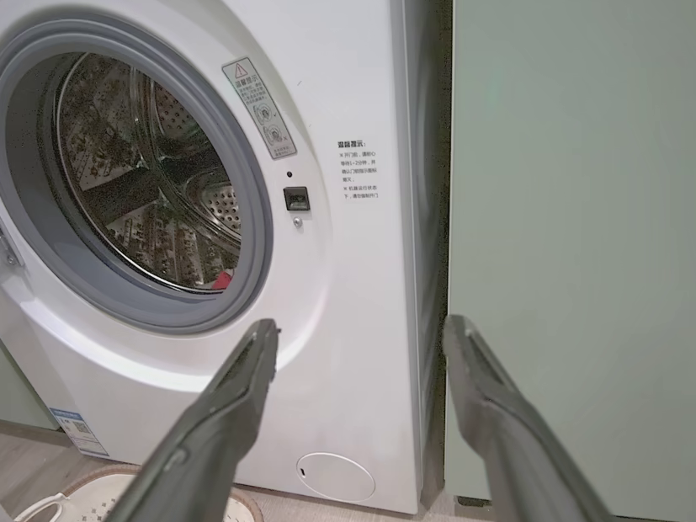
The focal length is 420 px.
> Now determine: the spot at <205, 471> or the spot at <380, 23>, which is farther from the camera?
The spot at <380, 23>.
> the spot at <411, 70> further from lens than the spot at <359, 422>
No.
> What's the camera depth reading for the spot at <361, 116>, in cm?
30.9 centimetres.
> Distance of the spot at <62, 338> from the lens, in cm?
55.6 centimetres.
> Give me the range from the camera to the spot at <94, 233>. Use cm.
56.9 centimetres.
